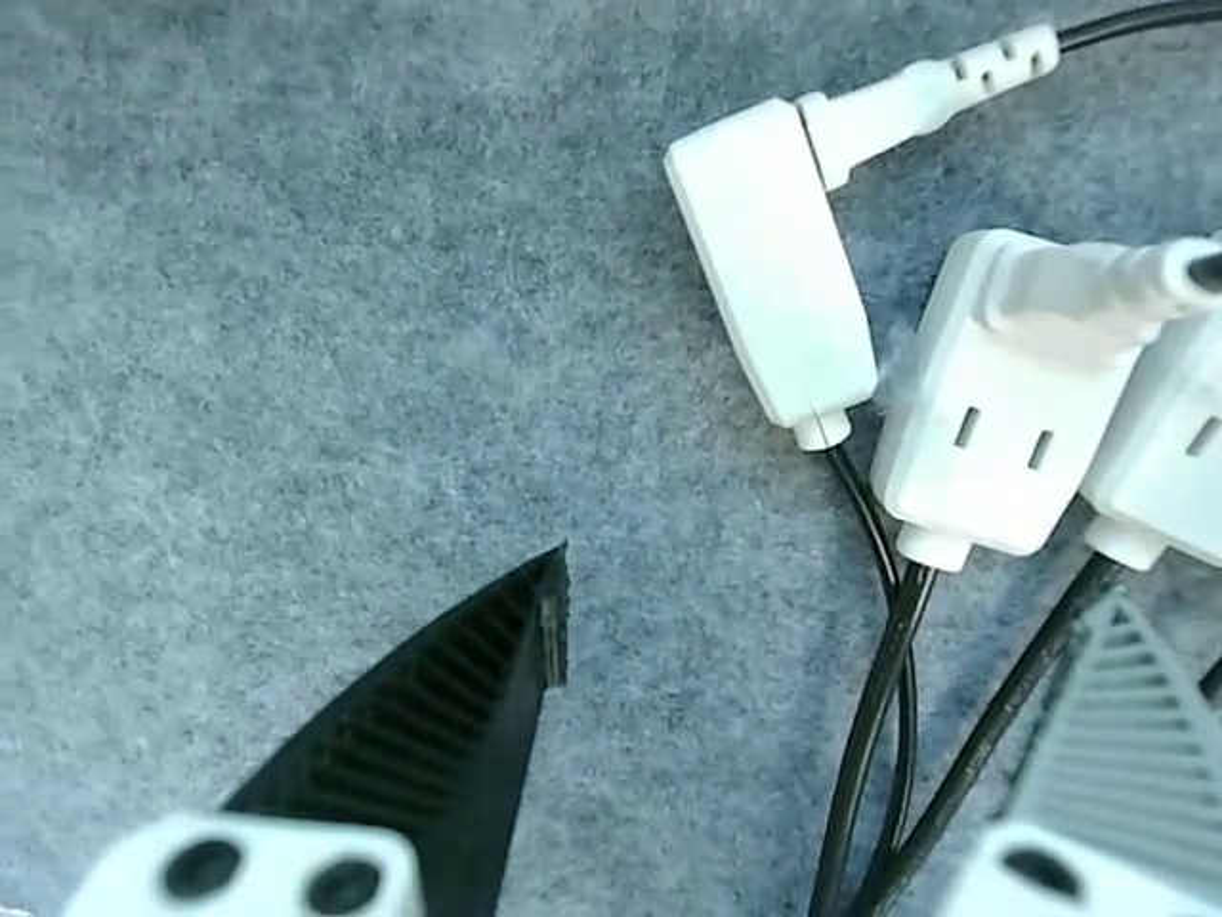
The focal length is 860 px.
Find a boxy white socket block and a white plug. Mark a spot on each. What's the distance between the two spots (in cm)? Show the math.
Boxy white socket block: at (745, 172), depth ≈ 14.2 cm
White plug: at (1037, 325), depth ≈ 13.3 cm
Difference in the image plane ≈ 5.1 cm
Depth difference = 14.2 − 13.3 = 0.9 cm
Distance = √(difference in the image plane² + depth difference²) = √(5.1² + 0.9²) = 5.2 cm
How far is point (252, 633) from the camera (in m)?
0.211
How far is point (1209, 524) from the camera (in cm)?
14.6
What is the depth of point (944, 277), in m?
0.149
